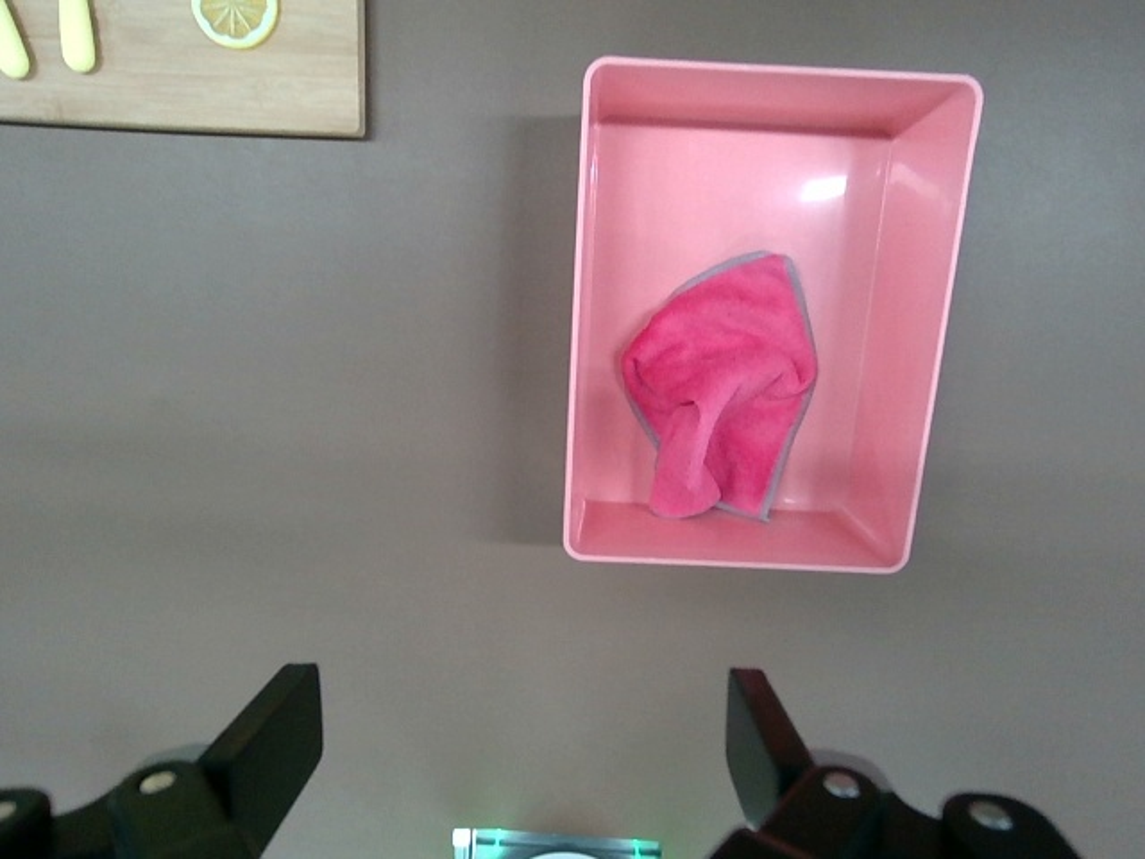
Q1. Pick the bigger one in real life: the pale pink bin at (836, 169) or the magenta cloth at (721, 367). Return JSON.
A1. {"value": "pale pink bin"}

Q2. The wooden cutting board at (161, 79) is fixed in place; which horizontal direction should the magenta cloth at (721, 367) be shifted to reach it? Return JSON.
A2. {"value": "left"}

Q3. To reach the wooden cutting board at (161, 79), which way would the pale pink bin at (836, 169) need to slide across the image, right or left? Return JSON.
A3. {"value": "left"}

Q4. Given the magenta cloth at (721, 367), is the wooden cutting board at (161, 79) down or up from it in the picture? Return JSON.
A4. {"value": "up"}

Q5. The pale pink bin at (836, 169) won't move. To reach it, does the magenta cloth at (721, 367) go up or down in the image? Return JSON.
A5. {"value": "up"}

